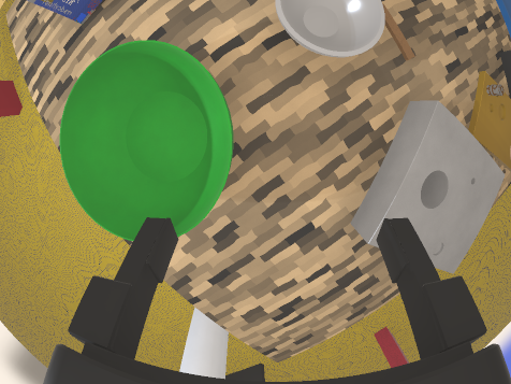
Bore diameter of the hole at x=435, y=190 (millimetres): 37
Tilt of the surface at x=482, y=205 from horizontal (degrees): 0
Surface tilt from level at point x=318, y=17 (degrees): 0
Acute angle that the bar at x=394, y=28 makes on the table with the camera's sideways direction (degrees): 55
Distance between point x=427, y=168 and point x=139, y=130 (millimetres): 255
